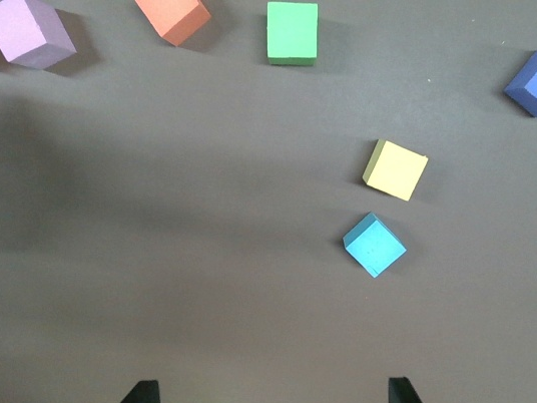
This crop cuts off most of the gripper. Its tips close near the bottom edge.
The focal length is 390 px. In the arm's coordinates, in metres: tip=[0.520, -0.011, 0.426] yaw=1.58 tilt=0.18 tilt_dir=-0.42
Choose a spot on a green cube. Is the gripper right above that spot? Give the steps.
Green cube: pixel (293, 22)
Where the gripper would land: (312, 202)
Gap right in the picture ≈ -0.022 m
Gap up in the picture ≈ 0.226 m
Picture right, in the arm's axes = (cos(yaw), sin(yaw)) = (cos(1.58), sin(1.58)) = (-0.009, 1.000)
Picture up, in the arm's axes = (-sin(yaw), cos(yaw)) = (-1.000, -0.009)
Move = gap right * picture right + gap up * picture up = -0.022 * (-0.009, 1.000) + 0.226 * (-1.000, -0.009) = (-0.226, -0.024) m
Target = tip + move = (0.520, -0.011) + (-0.226, -0.024) = (0.294, -0.035) m
Length of the move = sqrt((-0.226)^2 + (-0.024)^2) = 0.227 m
Lined up (within 0.02 m)? 0.227 >= 0.02, so no
